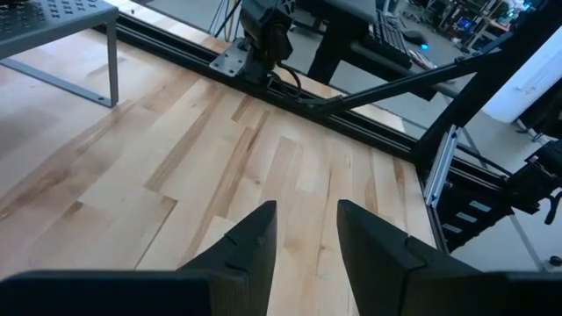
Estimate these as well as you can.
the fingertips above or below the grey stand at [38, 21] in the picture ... Below.
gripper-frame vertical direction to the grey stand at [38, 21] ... Up.
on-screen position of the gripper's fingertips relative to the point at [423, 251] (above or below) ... Above.
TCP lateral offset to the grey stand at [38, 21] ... 22.3 centimetres to the left.
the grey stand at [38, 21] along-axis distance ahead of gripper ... 17.4 centimetres.
